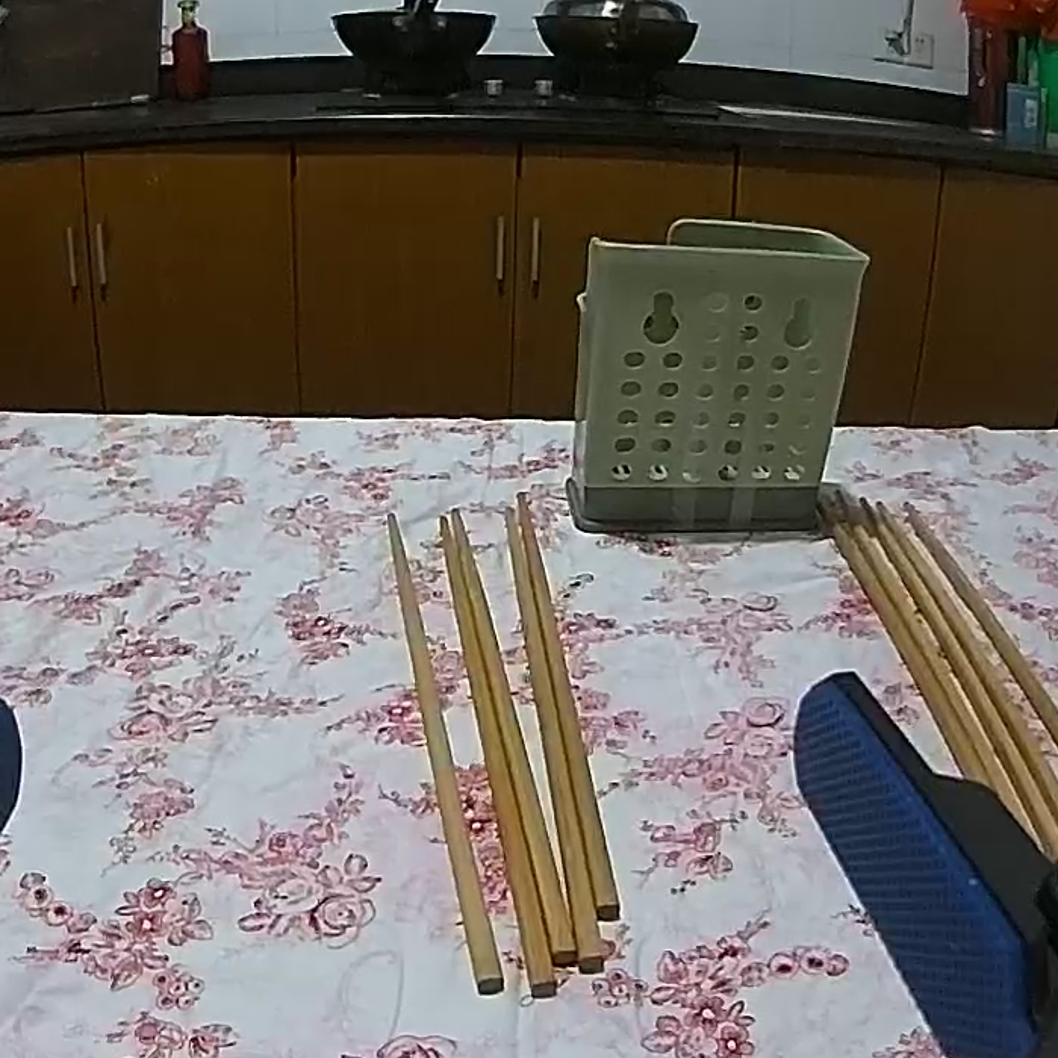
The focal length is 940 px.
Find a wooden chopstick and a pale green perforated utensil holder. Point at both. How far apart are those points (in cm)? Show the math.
Wooden chopstick: pixel (407, 597), depth: about 39.6 cm
Pale green perforated utensil holder: pixel (710, 336), depth: about 41.3 cm
Gap in the image plane: about 18.0 cm
Depth gap = 41.3 - 39.6 = 1.7 cm
Straight-line distance = sqrt(gap in the image plane^2 + depth gap^2) = sqrt(18.0^2 + 1.7^2) = 18.1 cm
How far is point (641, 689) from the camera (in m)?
0.335
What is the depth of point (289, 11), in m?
1.954
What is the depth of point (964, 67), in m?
1.898
